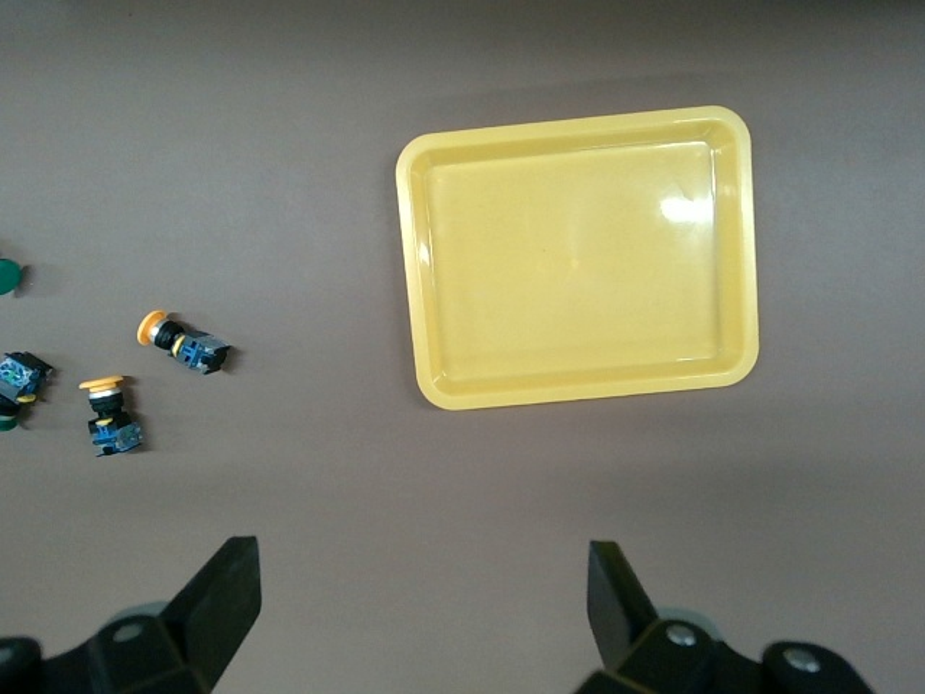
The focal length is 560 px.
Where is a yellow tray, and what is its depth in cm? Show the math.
Position in the image: (578, 255)
Edges: (406, 276), (755, 242)
Size in pixels = sqrt((755 - 406)**2 + (276 - 242)**2) = 351 px
Physical size ~ 33.6 cm
Distance = focal length * physical size / size in pixels = 560 * 33.6 / 351 = 53.6 cm
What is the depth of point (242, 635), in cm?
13.6
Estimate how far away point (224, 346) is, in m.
0.56
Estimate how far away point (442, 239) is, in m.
0.56
